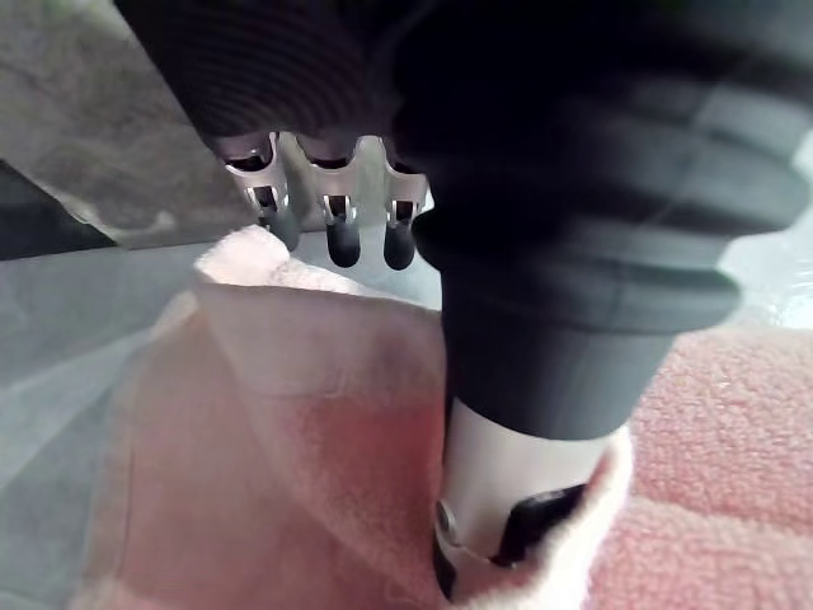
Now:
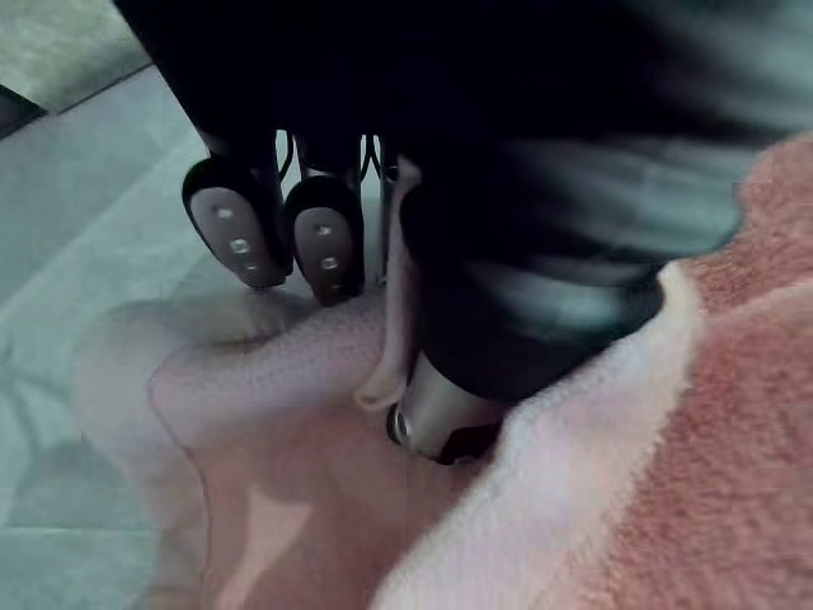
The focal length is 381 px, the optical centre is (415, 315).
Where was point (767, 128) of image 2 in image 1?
on the gripper
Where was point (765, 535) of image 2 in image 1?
out of view
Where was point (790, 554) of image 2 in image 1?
out of view
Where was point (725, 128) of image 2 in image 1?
on the gripper
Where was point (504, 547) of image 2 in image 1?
out of view
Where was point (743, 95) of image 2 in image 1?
on the gripper
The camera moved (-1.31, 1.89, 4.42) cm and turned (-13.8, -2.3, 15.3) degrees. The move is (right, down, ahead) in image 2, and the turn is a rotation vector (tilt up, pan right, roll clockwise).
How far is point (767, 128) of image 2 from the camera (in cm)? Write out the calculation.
In image 1: it moves with the camera, so can't triangulate
Depth ~ 4.5 cm
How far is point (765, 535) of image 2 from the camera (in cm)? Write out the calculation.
In image 1: out of view, so can't triangulate
Depth ~ 8.1 cm
